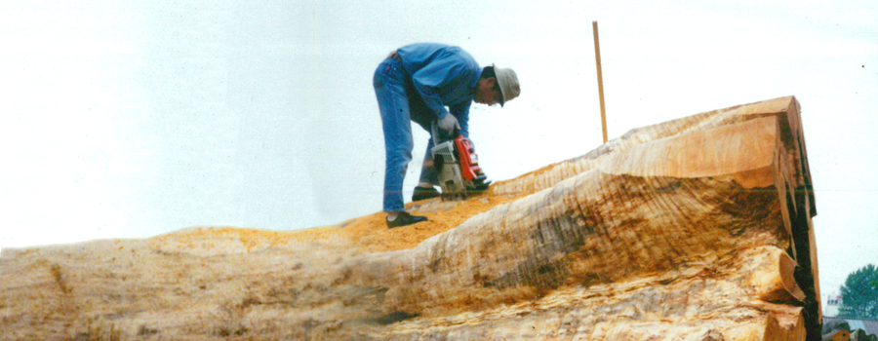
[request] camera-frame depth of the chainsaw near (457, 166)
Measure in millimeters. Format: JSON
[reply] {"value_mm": 4355}
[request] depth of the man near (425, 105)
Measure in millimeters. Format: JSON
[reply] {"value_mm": 4350}
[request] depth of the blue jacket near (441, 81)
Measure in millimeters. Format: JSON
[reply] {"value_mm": 4131}
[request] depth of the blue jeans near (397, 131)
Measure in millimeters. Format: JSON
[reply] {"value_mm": 4089}
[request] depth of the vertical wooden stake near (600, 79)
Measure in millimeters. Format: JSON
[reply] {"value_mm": 3951}
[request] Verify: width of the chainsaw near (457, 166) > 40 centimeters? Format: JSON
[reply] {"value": false}
